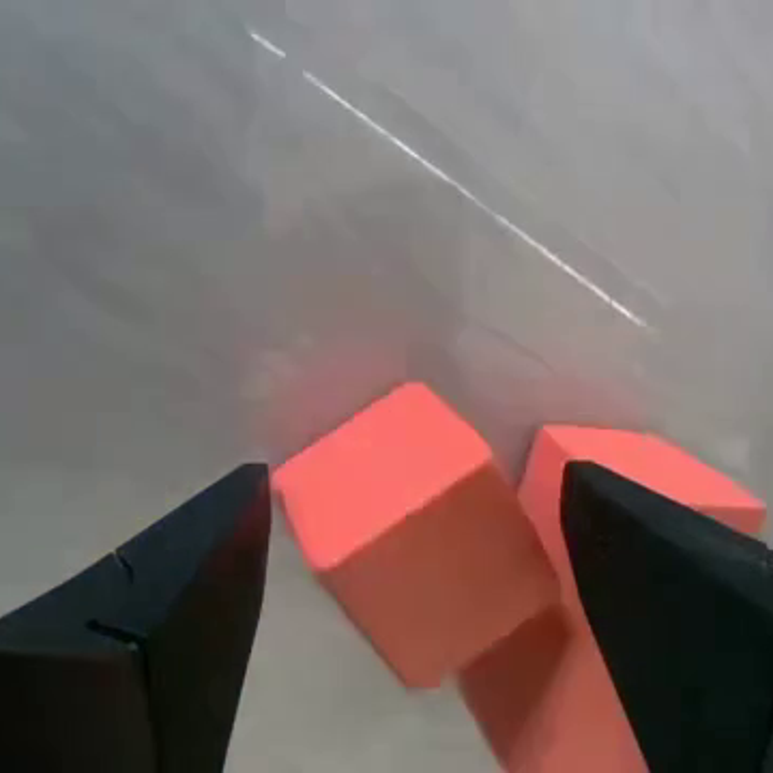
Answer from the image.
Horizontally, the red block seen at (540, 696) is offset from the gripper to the right.
